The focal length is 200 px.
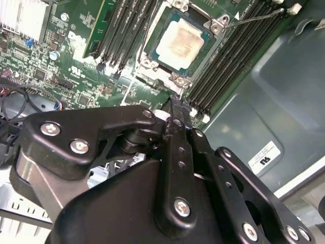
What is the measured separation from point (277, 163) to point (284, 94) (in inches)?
2.63

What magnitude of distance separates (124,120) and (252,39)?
0.637 ft

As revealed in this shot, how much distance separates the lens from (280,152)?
16.2 centimetres

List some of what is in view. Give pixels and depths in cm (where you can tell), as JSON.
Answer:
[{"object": "thin wire locking lever", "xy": [254, 18]}, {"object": "cpu", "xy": [184, 41], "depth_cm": 21.8}]

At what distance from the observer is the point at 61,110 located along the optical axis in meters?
0.079

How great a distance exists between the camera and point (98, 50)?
0.224 meters

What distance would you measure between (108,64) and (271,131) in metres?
0.182

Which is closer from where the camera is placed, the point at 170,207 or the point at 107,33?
the point at 170,207

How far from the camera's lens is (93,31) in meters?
0.189

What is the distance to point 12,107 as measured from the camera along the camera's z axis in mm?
269

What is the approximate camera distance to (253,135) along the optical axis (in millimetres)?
197

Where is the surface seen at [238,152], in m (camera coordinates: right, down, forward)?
(0.079, 0.032, 0.205)

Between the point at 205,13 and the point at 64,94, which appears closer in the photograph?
the point at 205,13

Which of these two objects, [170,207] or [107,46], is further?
[107,46]

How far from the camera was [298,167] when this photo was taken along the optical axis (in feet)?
0.457

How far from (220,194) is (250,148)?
131 mm

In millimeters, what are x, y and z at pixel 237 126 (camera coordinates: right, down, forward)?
(85, 6, 225)

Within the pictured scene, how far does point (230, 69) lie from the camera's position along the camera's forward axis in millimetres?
241
